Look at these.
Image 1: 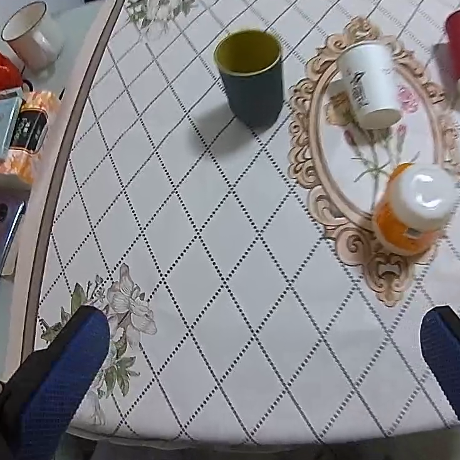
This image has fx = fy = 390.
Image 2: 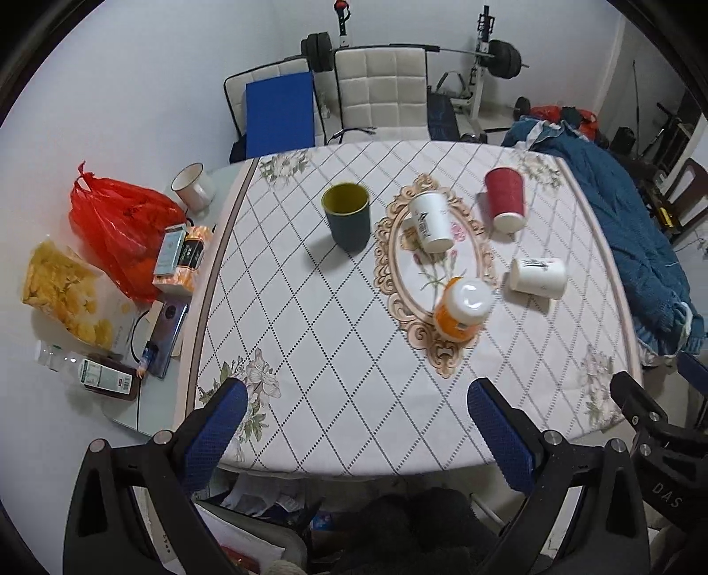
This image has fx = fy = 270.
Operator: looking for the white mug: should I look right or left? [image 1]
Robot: Left.
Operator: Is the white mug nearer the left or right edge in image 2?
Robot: Left.
